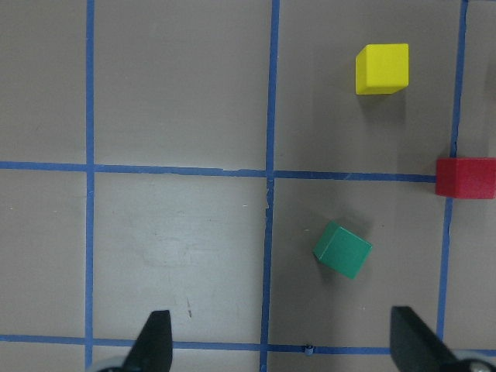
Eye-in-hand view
> Someone behind the camera is looking at the yellow block seen at (381, 62). Which way should they turn their head to see the red block seen at (462, 177), left or right?
right
> Which side edge, right or left, would the yellow block seen at (381, 62) leave the frame through if it took the shortest horizontal path out?
right
> From the camera's view, a person staring at the green block seen at (339, 249) hears 'look at the red block seen at (462, 177)'. Which way do they turn, left or right?
right
> Would a line sliding down from the top of the photo reach the yellow block seen at (381, 62) before the red block seen at (462, 177)?
yes
